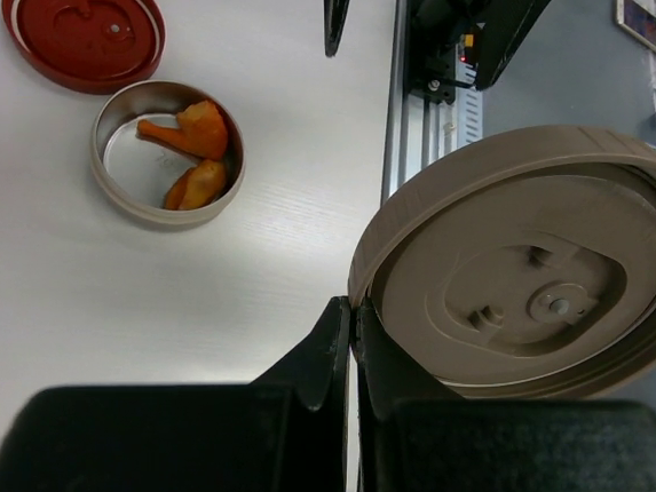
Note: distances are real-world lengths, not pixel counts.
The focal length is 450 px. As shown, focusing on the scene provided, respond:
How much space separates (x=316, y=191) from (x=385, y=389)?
0.383 metres

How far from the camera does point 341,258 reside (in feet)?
1.456

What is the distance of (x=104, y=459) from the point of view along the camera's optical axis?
0.032m

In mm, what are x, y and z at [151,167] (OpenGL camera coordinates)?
(-150, 67, -387)

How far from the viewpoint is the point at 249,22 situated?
0.459m

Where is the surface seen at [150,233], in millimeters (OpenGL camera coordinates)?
(-147, 10, -377)

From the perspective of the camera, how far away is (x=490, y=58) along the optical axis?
0.198 m

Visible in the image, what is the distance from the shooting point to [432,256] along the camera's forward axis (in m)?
0.136

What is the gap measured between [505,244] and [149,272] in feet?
1.014

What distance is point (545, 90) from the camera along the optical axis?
2.049 feet

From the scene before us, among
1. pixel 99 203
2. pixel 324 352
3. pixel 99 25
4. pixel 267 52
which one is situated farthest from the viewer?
pixel 267 52

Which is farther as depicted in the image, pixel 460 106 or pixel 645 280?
pixel 460 106

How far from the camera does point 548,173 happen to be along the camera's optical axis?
0.120 m

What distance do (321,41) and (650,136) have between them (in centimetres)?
58.0

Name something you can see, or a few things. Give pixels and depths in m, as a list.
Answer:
- red lid (85, 29): 0.387 m
- brown lid (537, 264): 0.144 m

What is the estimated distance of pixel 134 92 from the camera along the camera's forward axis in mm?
349

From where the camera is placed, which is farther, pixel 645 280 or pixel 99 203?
pixel 99 203

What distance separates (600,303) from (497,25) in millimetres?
124
